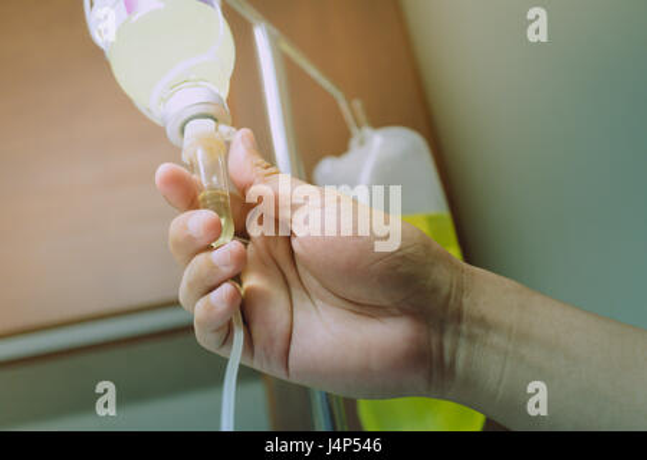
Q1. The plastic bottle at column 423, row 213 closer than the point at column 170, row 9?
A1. No.

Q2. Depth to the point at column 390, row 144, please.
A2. Approximately 0.313 metres.

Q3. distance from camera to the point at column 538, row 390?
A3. Approximately 0.188 metres.

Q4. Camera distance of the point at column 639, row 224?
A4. Approximately 0.180 metres.

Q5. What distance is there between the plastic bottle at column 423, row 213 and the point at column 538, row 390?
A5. Approximately 0.144 metres.

